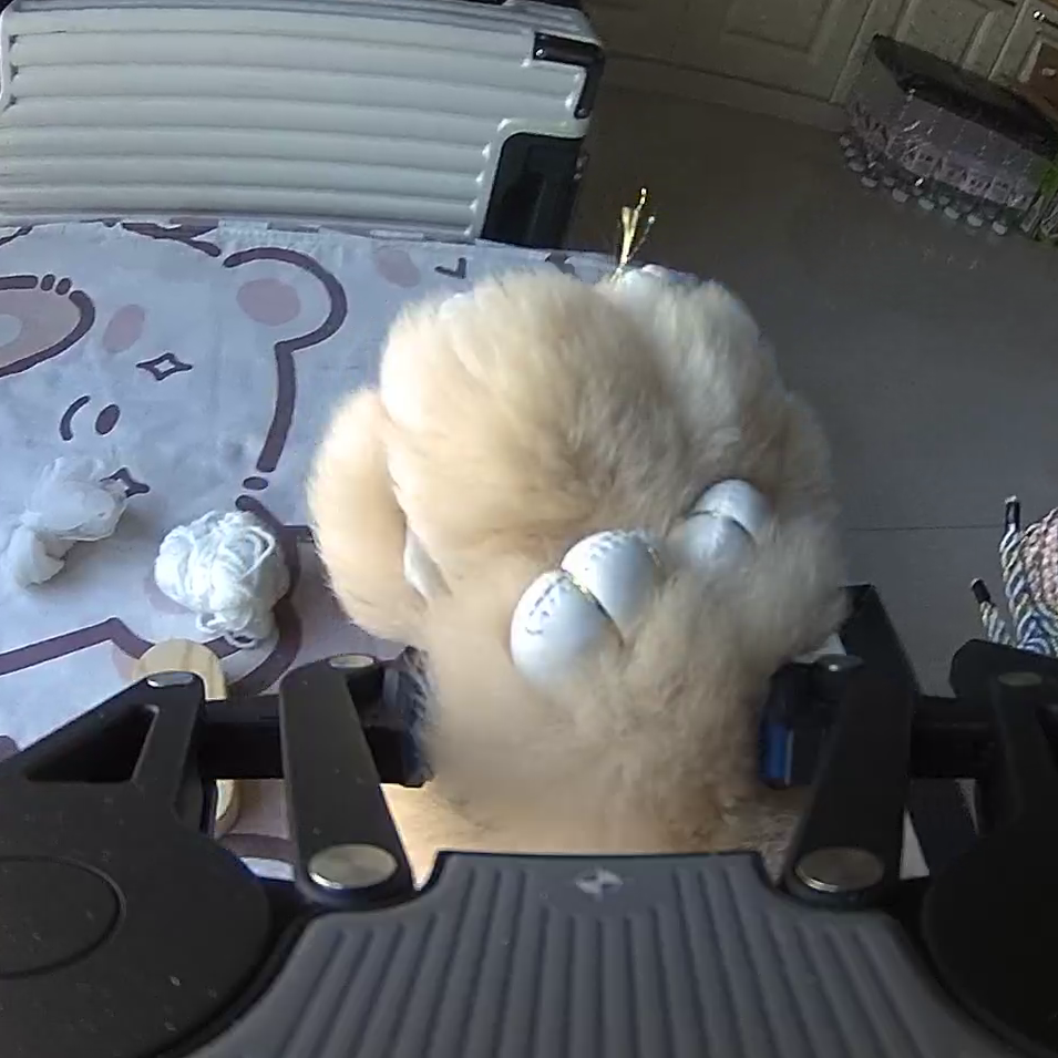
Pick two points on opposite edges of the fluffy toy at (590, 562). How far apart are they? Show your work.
Physical size ~ 7.8 cm
Opposite edges: (335, 595), (838, 531)
Size in pixels = sqrt((838 - 335)**2 + (595 - 531)**2) = 507 px
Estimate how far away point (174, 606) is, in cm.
37.0
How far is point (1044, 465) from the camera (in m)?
0.967
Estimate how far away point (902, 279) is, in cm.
121.0
